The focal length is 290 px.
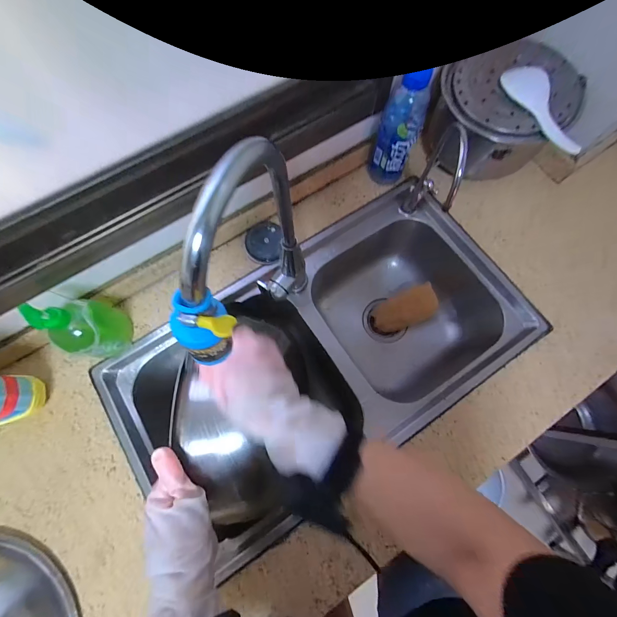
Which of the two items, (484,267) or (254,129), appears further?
(484,267)

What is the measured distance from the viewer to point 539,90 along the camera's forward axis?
18.69 inches

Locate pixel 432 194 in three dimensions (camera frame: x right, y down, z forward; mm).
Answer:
(249, -229, 592)

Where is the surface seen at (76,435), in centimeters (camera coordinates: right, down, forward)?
(-37.6, 20.5, 47.8)

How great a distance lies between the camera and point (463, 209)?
0.612m

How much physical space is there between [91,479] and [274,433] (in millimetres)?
367

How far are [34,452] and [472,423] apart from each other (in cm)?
70.8

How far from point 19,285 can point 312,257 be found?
45.2 cm

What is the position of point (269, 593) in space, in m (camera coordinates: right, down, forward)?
(-0.056, 0.408, 0.422)

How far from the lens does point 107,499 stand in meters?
0.453

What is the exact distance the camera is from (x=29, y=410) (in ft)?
1.463

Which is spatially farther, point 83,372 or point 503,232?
point 503,232

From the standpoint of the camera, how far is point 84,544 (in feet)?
1.436

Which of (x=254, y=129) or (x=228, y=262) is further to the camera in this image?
(x=228, y=262)

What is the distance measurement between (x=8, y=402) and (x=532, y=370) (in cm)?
81.6

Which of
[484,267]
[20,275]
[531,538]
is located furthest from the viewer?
[484,267]

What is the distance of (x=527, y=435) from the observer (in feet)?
1.591

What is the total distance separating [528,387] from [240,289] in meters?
0.527

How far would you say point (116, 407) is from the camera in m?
0.497

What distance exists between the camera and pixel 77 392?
495 mm

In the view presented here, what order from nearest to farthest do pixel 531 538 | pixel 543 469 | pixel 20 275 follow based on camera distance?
pixel 531 538, pixel 20 275, pixel 543 469

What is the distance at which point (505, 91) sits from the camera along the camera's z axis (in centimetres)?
48.4

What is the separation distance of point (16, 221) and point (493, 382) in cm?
73.6
